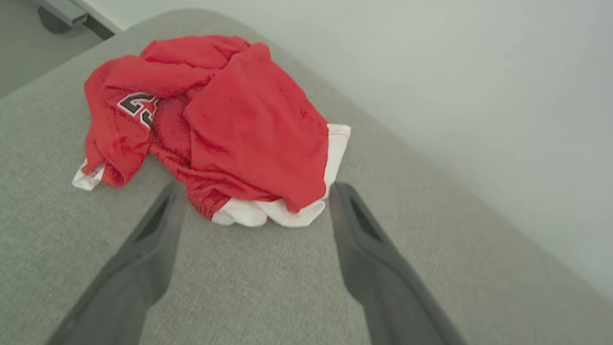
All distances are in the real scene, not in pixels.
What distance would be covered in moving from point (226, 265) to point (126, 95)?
0.469 ft

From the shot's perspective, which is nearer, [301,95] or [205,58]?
[205,58]

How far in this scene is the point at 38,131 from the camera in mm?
237

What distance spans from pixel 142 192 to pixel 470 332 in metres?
0.290

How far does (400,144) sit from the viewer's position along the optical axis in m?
0.444

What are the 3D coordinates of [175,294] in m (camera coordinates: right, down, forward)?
(-0.083, 0.078, 0.222)

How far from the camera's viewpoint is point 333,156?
0.337 metres

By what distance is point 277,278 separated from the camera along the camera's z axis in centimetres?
26.0

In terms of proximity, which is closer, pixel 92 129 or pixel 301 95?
pixel 92 129

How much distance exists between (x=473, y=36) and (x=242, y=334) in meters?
0.458

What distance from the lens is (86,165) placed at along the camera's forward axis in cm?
22.1

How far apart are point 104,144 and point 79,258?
0.077 metres

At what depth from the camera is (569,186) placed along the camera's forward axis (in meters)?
0.581

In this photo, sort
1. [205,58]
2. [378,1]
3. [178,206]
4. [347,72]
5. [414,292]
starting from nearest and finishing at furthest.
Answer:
[414,292] → [178,206] → [205,58] → [378,1] → [347,72]

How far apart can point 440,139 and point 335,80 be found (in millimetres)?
189

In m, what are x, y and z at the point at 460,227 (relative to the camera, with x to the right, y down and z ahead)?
(0.158, 0.057, 0.402)

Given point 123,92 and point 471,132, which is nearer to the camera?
point 123,92

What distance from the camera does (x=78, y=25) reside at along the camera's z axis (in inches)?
26.53

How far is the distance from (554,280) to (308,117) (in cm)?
34.7

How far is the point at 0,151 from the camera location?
21.7 cm

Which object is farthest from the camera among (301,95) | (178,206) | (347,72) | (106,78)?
(347,72)

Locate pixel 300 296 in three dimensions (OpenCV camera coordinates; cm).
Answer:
(-0.5, 8.8, 26.1)

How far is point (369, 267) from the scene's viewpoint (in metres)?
0.078
